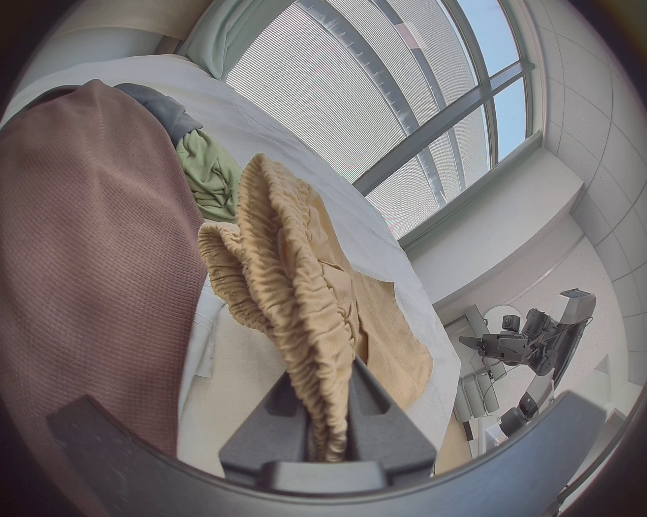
> Camera distance of the surface at (474, 314)? (Unit: centimeters) Number only.
167
> Camera distance of the surface at (434, 174)? (Unit: centimeters) Number only.
145
> Camera distance of the surface at (199, 366)? (Unit: centimeters) Number only.
9
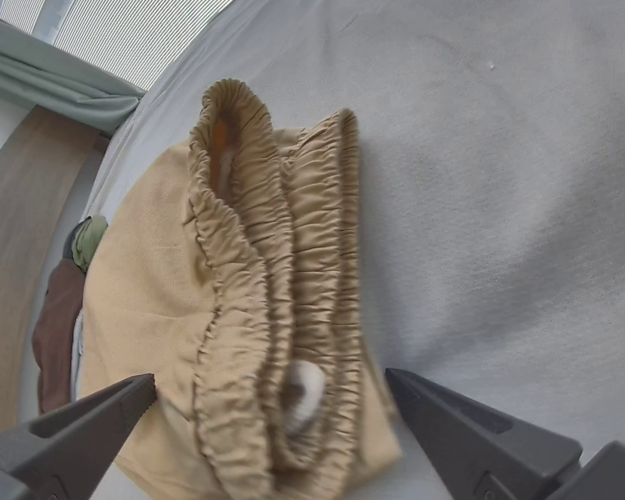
> Camera distance of the surface at (271, 96)? (Unit: centimeters) Number only.
17
> Camera distance of the surface at (238, 137)? (Unit: centimeters) Number only.
10
> Camera distance of the surface at (312, 40)? (Unit: centimeters) Number only.
16
